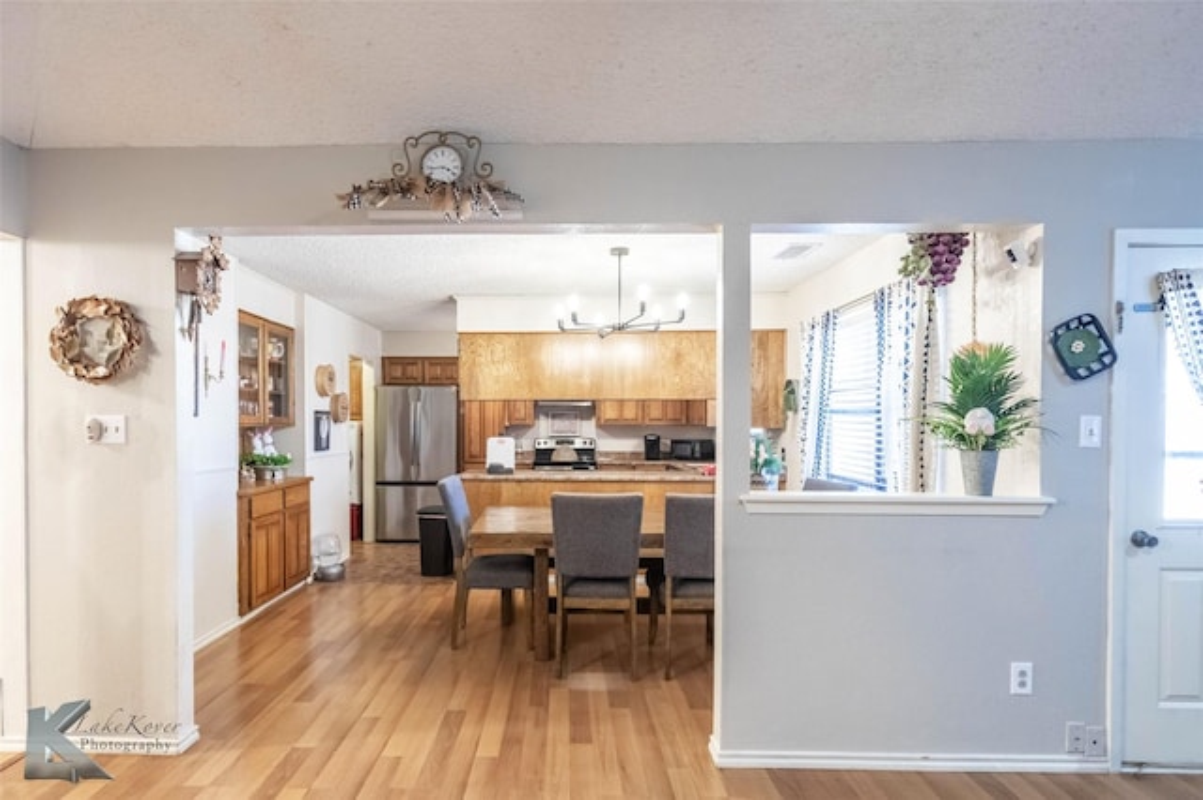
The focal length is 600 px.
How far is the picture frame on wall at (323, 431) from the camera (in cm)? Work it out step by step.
Endpoints: (322, 410), (322, 452)
True size ≈ 37.1 cm
Apparent size = 452 − 410 = 42 px
Depth = focal length × true size ÷ apparent size = 600 × 37.1 ÷ 42 = 530.0 cm
